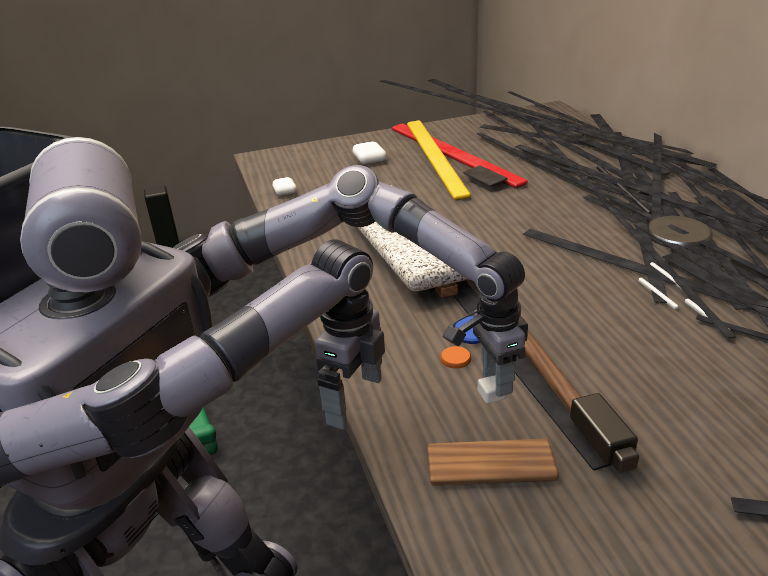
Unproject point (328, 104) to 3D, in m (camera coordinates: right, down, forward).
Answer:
(-0.288, -0.954, 3.609)

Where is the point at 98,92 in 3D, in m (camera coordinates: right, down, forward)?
(-1.326, -0.908, 3.226)

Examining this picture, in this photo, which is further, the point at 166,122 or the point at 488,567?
the point at 166,122

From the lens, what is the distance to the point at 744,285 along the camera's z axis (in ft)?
5.41

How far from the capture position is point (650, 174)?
224.6cm

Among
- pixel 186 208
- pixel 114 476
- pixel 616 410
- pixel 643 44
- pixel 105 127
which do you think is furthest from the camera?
pixel 186 208

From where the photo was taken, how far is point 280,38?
3.37m

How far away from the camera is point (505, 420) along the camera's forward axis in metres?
1.32

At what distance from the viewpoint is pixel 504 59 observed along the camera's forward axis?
3.46 metres

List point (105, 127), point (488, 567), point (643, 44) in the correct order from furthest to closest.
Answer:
point (105, 127) → point (643, 44) → point (488, 567)

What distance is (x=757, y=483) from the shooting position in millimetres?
1166

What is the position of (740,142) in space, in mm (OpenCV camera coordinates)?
(1099, -448, 2140)

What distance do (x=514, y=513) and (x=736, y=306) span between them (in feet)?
2.67

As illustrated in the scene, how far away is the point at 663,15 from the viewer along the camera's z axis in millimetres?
2339

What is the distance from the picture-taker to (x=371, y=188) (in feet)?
3.76

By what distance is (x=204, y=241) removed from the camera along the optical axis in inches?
46.40

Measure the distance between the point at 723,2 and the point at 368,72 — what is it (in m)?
1.88

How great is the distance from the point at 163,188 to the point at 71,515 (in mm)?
1551

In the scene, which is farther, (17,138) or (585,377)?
(585,377)

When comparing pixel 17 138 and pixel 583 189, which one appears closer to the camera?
pixel 17 138

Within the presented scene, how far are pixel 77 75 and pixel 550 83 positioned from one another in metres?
2.14

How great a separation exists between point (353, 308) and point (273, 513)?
147.2 cm

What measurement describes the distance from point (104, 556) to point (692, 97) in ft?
7.07
